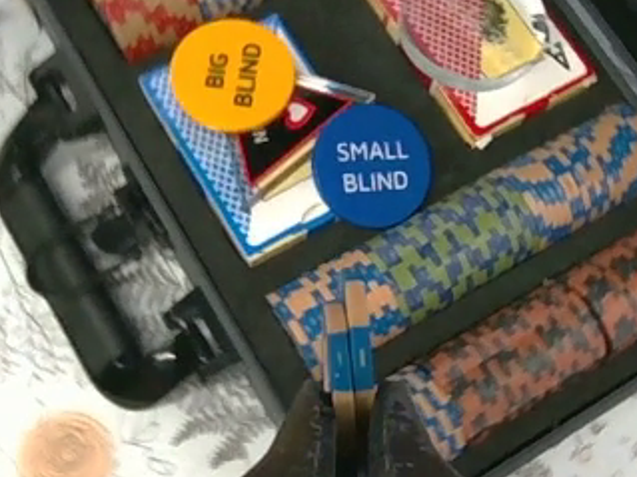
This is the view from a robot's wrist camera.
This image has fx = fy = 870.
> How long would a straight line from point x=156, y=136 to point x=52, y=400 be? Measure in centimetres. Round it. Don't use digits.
twelve centimetres
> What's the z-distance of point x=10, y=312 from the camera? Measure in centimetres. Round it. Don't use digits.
thirty-eight centimetres
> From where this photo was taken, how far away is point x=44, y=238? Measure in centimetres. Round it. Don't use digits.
thirty-seven centimetres
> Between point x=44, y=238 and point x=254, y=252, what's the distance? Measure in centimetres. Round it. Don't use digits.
ten centimetres
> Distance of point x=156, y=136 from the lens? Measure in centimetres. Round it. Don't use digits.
thirty-six centimetres
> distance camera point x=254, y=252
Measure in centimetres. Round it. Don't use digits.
thirty-three centimetres
